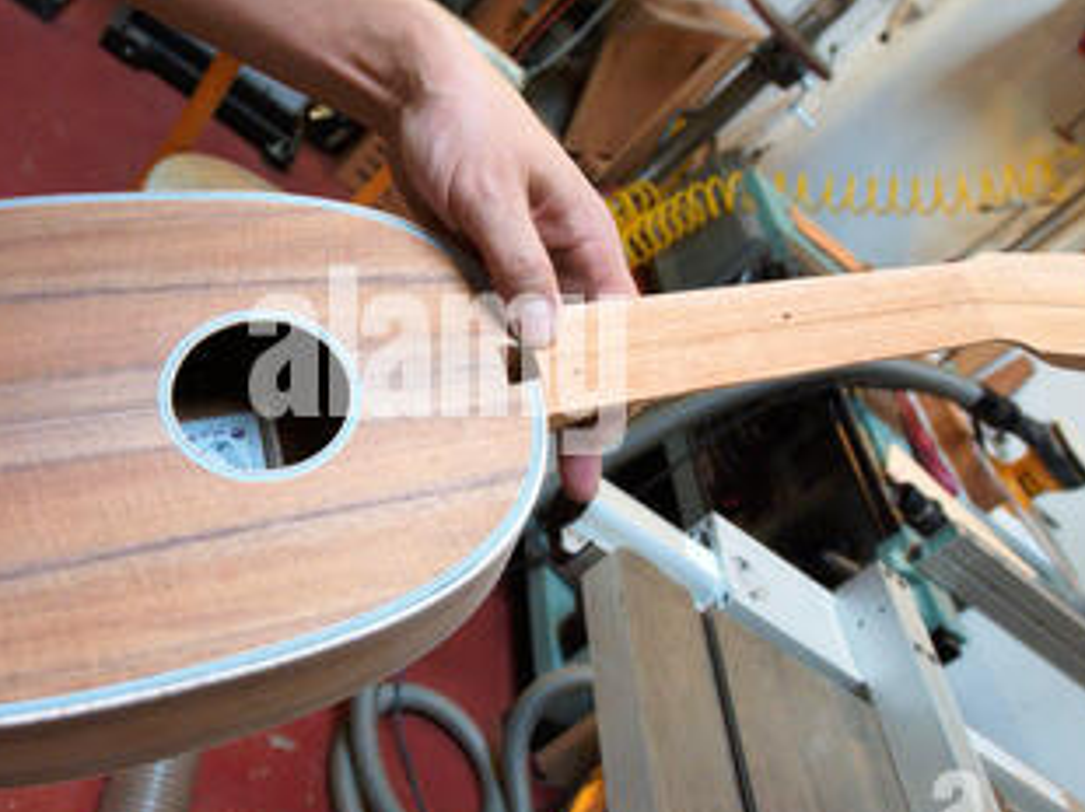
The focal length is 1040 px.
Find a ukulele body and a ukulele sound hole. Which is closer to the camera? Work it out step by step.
Ukulele body: at (103, 481), depth: about 30.6 cm
Ukulele sound hole: at (260, 400), depth: about 39.1 cm
Comparison: 30.6 < 39.1
Closer: ukulele body
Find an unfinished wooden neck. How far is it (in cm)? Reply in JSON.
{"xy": [862, 330], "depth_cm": 39.5}
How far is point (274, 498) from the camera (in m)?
0.31
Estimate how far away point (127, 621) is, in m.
0.28
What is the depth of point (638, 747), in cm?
40.7
